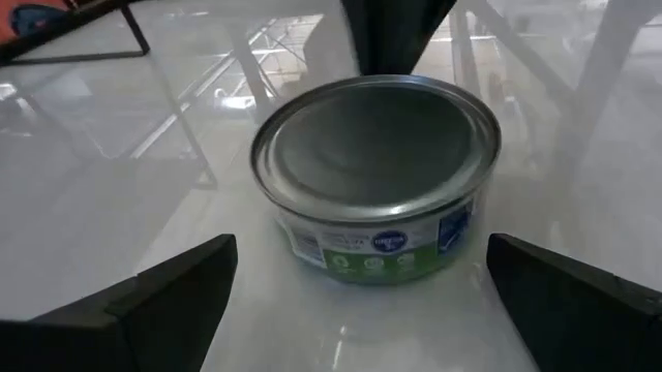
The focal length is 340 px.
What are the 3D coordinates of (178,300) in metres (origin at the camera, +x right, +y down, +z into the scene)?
(-0.034, 0.024, 0.074)

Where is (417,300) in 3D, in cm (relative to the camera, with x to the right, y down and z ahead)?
(2.6, 3.5, 10.6)

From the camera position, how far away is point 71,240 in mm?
151

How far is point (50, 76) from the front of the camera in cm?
32.0

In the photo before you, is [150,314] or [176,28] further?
[176,28]

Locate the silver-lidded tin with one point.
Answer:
(374, 169)

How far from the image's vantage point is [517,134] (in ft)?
0.51

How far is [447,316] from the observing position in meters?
0.10

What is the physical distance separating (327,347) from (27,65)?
0.46 meters

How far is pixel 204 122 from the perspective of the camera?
20.9 centimetres

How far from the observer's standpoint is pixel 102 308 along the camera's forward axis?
2.39 inches

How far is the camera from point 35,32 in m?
0.42

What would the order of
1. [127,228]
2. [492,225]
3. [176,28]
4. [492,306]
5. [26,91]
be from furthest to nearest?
[176,28]
[26,91]
[127,228]
[492,225]
[492,306]

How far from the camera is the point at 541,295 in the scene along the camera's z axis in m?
0.08

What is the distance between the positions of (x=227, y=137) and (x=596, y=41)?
9.21 inches

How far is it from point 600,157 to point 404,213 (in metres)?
0.11

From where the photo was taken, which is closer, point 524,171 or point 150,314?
point 150,314

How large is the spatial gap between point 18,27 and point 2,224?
0.44m
